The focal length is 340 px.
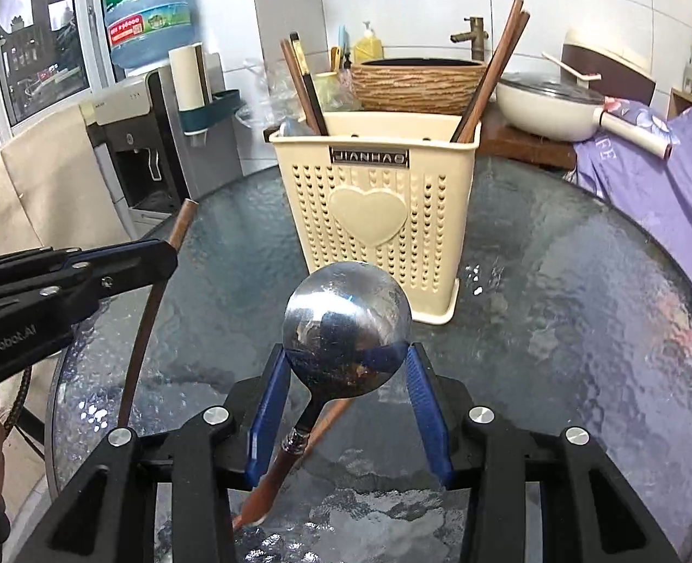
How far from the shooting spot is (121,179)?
0.869m

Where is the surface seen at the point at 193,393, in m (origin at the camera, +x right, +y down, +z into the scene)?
(-0.126, 0.094, 0.247)

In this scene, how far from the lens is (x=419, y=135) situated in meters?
0.241

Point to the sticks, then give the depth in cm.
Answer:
[488,76], 19.1 cm

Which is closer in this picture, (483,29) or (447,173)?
(447,173)

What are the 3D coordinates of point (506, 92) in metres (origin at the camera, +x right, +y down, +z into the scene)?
(0.363, -0.419, 0.605)

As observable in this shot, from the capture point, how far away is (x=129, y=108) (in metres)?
0.656

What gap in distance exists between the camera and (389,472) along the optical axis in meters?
0.190

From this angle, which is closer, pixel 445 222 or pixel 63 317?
pixel 63 317

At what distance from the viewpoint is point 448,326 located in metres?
0.276

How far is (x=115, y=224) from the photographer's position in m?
0.937

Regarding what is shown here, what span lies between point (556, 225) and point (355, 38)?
3.328 ft

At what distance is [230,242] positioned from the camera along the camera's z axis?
0.411 metres

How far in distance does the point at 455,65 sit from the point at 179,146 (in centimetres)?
81.9

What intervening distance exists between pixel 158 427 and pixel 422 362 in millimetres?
228

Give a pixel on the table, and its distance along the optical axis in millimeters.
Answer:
(591, 349), 231 millimeters

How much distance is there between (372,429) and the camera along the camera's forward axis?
8.45 inches

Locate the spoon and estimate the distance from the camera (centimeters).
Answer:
(347, 330), 11.4 centimeters

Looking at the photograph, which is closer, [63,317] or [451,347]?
[63,317]

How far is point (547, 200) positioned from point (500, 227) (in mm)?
126
